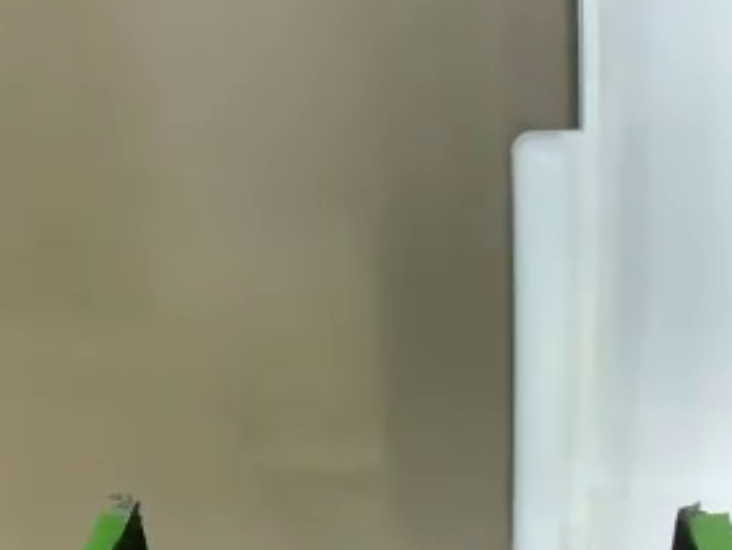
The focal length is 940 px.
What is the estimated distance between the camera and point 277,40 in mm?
225

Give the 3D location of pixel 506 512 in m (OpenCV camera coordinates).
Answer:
(0.041, 0.069, 0.266)

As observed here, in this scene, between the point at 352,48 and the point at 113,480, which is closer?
the point at 352,48

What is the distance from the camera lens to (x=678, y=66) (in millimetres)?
213

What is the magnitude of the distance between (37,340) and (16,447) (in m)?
0.037

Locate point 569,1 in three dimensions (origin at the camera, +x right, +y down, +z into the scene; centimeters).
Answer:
(4.9, -6.6, 21.7)

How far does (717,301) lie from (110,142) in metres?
0.161

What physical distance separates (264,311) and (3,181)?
0.079 m

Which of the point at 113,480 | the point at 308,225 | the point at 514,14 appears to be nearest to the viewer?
the point at 514,14

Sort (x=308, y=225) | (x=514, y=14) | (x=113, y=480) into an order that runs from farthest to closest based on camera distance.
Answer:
(x=113, y=480) > (x=308, y=225) > (x=514, y=14)

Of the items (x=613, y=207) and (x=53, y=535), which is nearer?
(x=613, y=207)

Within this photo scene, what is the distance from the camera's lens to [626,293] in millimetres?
231

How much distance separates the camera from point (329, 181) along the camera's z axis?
236 millimetres

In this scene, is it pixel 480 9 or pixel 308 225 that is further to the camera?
pixel 308 225

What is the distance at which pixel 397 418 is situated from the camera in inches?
10.12

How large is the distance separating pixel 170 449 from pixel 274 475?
3.1cm

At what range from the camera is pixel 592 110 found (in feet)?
0.672

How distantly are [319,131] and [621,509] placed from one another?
0.434 ft

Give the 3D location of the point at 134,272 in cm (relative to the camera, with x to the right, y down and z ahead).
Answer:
(-6.2, -0.1, 24.7)

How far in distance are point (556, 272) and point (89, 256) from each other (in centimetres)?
12.2

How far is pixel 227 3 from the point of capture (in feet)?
0.731

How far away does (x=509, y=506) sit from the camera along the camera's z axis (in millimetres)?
265

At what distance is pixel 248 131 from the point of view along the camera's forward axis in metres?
0.233
